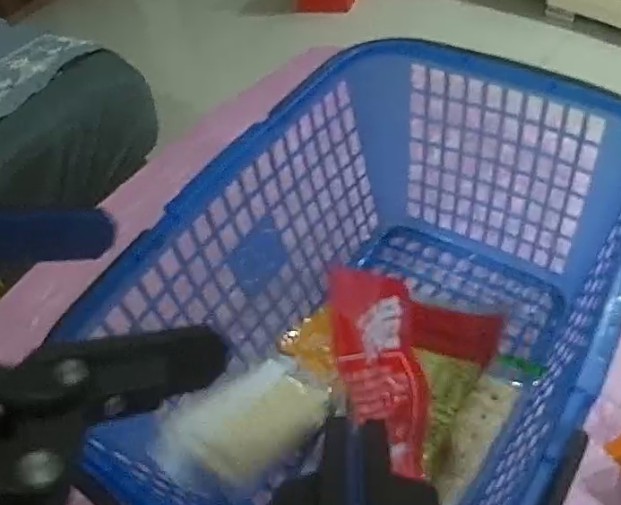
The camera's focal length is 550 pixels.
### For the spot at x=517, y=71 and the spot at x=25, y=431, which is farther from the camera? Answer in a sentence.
The spot at x=517, y=71 is further.

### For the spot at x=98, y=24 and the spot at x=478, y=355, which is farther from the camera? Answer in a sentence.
The spot at x=98, y=24 is further.

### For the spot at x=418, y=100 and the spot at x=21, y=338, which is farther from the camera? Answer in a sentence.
The spot at x=21, y=338 is further.

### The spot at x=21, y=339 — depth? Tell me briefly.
Around 355 millimetres.

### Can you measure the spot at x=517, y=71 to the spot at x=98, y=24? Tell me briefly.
Close to 2001 millimetres.

